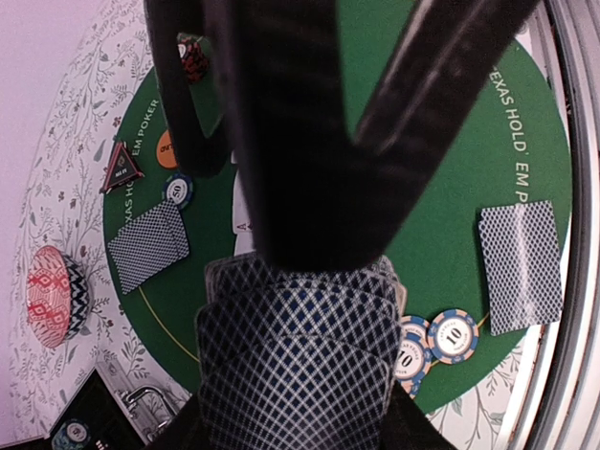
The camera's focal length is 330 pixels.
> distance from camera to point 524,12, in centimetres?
3.0 cm
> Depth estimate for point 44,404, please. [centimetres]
34.7 cm
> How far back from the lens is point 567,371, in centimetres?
18.1 cm
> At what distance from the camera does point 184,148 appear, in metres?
0.109 m
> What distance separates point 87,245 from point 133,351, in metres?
0.147 m
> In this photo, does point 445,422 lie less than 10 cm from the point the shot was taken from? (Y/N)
N
